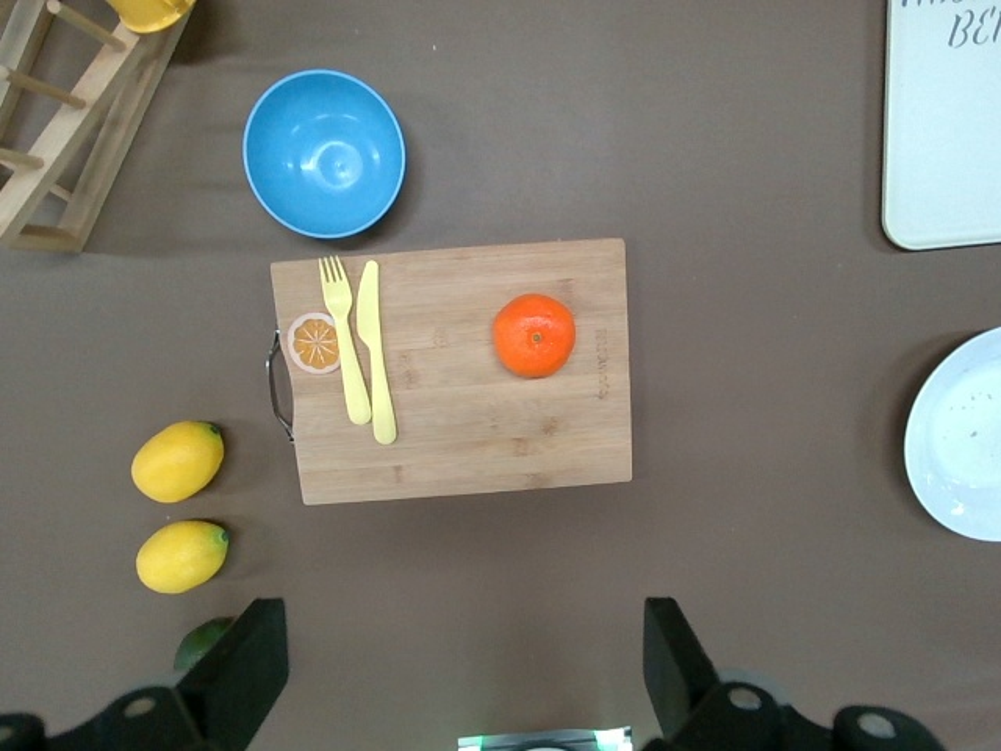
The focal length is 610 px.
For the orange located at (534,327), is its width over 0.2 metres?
No
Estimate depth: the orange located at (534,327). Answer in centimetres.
52.1 centimetres
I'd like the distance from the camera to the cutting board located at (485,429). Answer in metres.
0.592 metres
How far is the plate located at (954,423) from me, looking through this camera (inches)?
24.2 inches
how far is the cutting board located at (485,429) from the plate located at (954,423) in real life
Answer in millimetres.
481 millimetres
